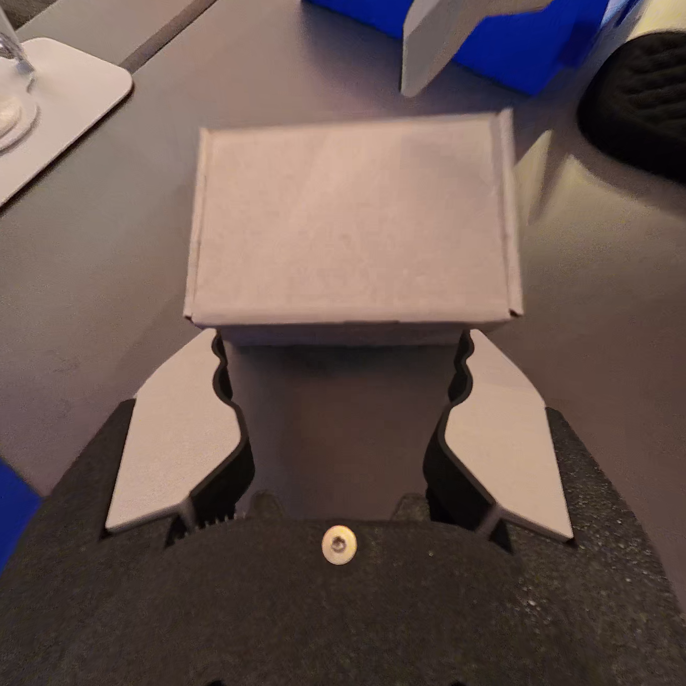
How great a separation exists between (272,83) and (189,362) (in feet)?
0.961

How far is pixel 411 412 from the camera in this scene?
168 millimetres

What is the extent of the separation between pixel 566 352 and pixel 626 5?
263mm

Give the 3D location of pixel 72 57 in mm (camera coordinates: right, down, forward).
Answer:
(-270, -285, 288)

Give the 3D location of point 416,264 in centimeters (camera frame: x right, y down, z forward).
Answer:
(3.4, -3.7, 13.4)

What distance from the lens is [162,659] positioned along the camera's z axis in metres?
0.038

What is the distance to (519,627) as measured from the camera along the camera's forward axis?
4.1 centimetres

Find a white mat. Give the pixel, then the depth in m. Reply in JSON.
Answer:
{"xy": [74, 93], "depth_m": 0.270}

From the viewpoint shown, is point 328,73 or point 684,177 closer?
point 684,177

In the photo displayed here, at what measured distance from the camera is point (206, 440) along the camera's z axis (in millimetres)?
71

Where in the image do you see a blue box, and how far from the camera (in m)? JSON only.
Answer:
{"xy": [520, 44], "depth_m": 0.209}

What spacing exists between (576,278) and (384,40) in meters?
0.280

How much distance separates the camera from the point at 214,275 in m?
0.139

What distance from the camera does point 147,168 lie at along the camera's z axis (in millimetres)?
240

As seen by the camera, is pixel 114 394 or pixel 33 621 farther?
pixel 114 394

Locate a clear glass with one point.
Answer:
(9, 49)

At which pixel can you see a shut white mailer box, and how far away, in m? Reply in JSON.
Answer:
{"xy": [352, 222], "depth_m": 0.140}

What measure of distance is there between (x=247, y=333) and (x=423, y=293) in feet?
0.296

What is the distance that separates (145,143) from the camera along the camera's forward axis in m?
0.249

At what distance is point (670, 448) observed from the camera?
0.502ft
